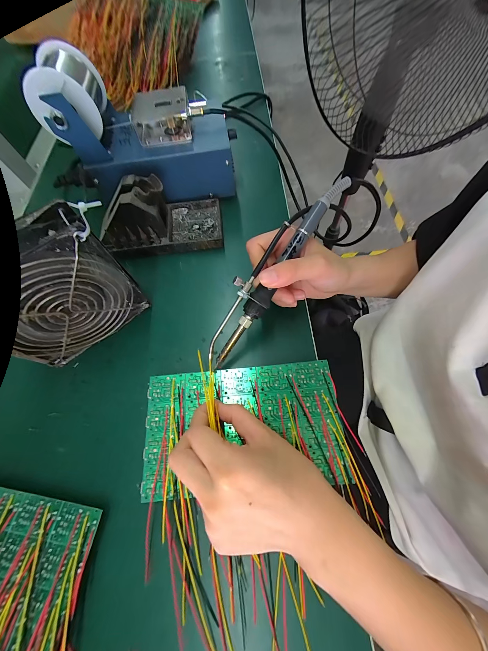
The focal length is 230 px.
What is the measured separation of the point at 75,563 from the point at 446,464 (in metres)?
0.332

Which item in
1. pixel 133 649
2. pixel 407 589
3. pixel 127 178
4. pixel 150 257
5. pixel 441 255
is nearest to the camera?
pixel 407 589

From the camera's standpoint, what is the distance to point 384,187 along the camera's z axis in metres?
1.393

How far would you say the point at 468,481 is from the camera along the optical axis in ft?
0.647

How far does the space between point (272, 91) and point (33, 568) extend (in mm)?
2893

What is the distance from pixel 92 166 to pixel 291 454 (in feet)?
1.217

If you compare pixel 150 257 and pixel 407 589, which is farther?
pixel 150 257

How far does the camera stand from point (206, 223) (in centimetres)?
31.1

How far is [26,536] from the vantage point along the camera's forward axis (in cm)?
17.9

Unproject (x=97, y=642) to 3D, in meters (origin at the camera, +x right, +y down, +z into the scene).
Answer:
(-0.105, 0.228, 0.163)

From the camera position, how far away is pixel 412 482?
281mm

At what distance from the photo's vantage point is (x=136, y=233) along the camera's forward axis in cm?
27.7

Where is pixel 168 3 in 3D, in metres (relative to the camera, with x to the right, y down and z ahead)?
(-0.151, -0.643, 0.452)

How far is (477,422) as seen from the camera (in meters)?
0.173

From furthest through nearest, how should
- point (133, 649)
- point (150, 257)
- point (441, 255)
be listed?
point (150, 257) → point (441, 255) → point (133, 649)

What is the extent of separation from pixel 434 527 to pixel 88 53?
0.990m

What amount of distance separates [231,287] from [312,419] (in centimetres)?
16.9

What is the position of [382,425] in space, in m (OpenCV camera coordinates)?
(0.173, 0.126, 0.284)

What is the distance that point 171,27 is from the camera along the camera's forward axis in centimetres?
45.6

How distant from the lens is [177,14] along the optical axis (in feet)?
1.475

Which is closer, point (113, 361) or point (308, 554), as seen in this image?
point (308, 554)

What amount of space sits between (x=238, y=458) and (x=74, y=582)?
0.531 feet

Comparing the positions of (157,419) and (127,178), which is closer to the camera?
(157,419)
